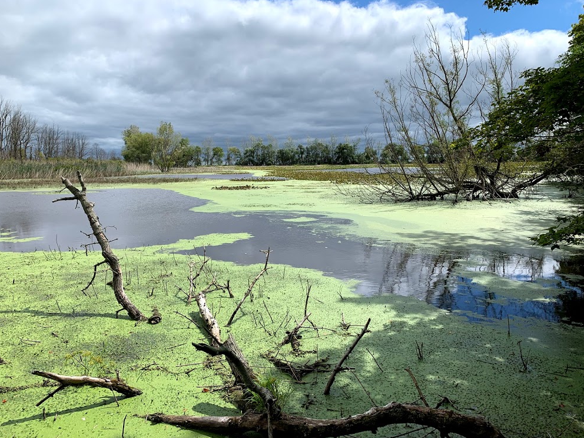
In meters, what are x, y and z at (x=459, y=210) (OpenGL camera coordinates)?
(4.54, 0.23, -10.05)

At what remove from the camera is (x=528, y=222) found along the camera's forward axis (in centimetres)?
796

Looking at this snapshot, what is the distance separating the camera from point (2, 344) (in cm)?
283

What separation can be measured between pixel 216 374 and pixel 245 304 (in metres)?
1.32

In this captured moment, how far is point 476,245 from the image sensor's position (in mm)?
6198

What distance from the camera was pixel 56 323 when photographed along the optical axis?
3222 millimetres

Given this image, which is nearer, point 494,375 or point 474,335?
point 494,375

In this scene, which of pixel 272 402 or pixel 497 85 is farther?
pixel 497 85

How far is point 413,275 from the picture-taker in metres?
4.75

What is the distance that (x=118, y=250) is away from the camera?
20.4ft

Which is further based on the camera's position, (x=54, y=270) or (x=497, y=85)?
(x=497, y=85)

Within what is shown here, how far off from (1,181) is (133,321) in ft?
92.1

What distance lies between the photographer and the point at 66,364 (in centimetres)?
253

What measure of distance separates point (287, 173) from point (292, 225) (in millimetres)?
27728

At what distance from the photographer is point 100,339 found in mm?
2921

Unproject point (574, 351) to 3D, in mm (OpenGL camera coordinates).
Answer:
(2030, -948, -2678)

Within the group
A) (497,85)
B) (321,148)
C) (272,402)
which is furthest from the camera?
(321,148)

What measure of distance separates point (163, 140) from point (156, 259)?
41.3 metres

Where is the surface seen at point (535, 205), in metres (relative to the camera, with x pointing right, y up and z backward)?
(6.85, 0.38, -10.46)

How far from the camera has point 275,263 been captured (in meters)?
5.35

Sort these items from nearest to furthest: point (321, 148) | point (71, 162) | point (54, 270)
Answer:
1. point (54, 270)
2. point (71, 162)
3. point (321, 148)

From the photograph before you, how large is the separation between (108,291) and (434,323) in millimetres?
3359

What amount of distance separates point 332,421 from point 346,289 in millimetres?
2530
